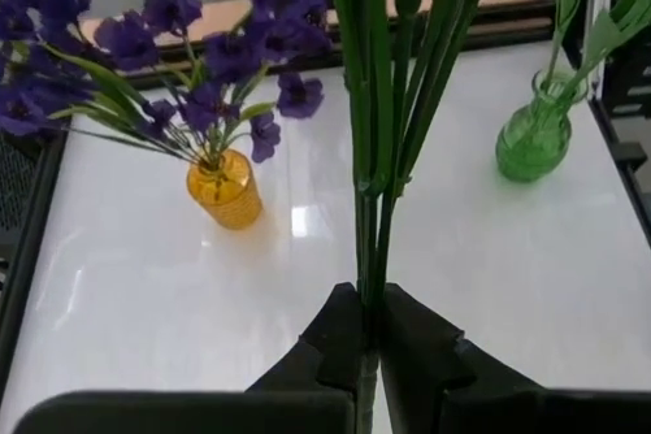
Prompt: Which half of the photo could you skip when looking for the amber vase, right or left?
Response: right

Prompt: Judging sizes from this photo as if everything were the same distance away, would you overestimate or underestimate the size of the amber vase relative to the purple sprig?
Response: underestimate

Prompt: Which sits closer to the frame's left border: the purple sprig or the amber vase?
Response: the amber vase

